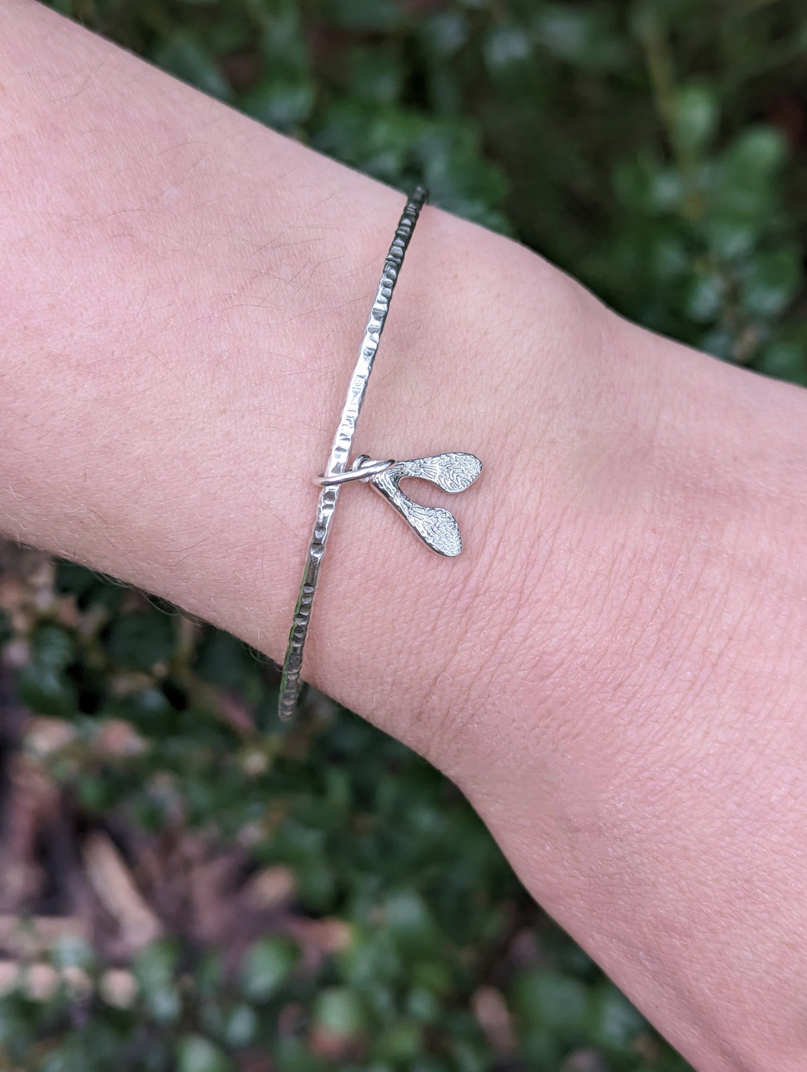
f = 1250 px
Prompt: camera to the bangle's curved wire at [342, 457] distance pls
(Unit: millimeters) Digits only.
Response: 141

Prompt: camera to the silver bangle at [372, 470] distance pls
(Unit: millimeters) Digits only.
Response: 141

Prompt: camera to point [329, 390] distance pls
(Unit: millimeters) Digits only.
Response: 145

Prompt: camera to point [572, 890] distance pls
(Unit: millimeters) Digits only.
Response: 156

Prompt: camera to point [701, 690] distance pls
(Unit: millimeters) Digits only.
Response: 150

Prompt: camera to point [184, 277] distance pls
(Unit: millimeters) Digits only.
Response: 143

